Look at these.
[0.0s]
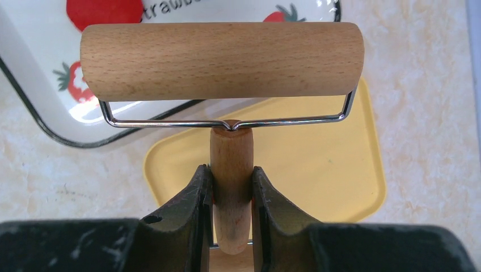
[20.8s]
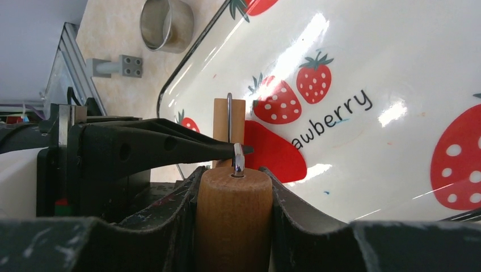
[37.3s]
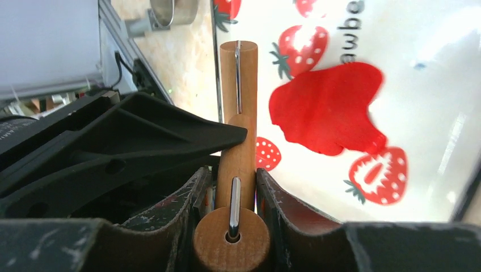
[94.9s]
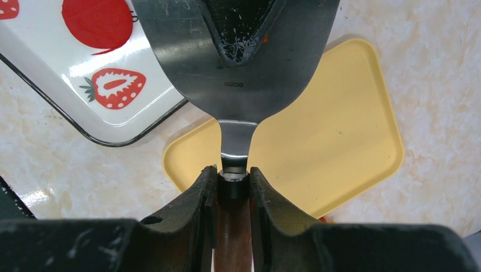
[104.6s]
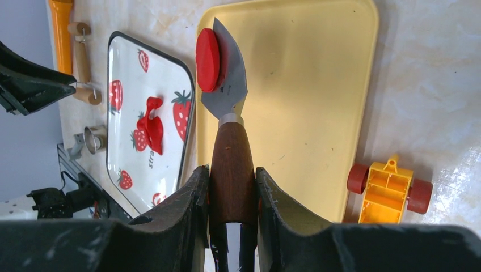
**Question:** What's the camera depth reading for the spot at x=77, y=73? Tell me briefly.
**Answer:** Close to 649 millimetres.

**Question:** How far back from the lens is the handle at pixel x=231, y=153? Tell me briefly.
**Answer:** The handle at pixel x=231, y=153 sits about 138 millimetres away.

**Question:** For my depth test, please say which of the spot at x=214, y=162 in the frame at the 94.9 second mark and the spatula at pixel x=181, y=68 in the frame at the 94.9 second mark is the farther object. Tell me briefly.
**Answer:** Probably the spot at x=214, y=162 in the frame at the 94.9 second mark.

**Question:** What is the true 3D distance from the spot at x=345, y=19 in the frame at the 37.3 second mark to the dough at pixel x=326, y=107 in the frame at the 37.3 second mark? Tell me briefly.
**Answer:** I'd say 75 millimetres.

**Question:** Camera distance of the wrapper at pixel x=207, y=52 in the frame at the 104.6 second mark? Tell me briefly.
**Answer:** Its depth is about 224 millimetres.

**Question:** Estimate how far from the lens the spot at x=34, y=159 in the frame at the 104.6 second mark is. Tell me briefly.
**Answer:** Somewhere near 860 millimetres.

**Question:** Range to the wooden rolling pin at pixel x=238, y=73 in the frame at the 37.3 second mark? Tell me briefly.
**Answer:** 156 millimetres.

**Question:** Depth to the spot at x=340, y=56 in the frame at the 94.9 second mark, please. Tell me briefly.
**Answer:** It's roughly 313 millimetres from the lens.

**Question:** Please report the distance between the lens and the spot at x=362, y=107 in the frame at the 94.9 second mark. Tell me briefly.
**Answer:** I'd say 341 millimetres.

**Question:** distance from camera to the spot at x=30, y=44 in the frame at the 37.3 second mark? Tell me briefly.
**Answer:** It's about 573 millimetres away.

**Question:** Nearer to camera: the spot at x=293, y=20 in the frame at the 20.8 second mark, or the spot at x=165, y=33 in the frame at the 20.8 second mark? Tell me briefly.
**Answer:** The closer one is the spot at x=293, y=20 in the frame at the 20.8 second mark.

